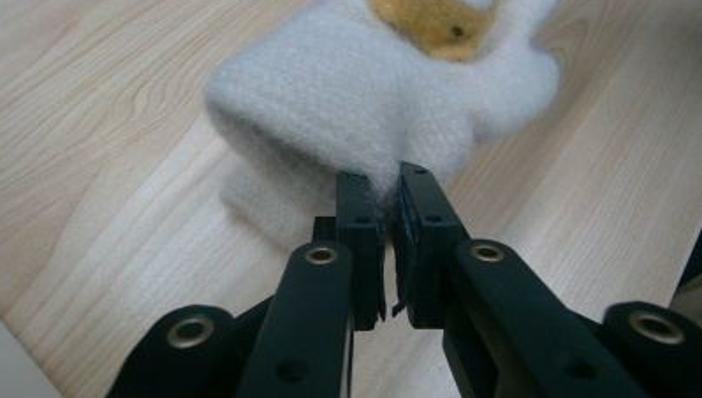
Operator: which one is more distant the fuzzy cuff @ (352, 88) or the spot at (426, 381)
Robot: the spot at (426, 381)
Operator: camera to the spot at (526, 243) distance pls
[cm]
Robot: 19.2 cm
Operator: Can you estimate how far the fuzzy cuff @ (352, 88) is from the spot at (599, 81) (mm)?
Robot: 213 mm
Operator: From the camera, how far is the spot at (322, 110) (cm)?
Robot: 10.3 cm
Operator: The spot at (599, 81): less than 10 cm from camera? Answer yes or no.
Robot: no
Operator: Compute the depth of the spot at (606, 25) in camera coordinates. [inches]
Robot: 10.4 in
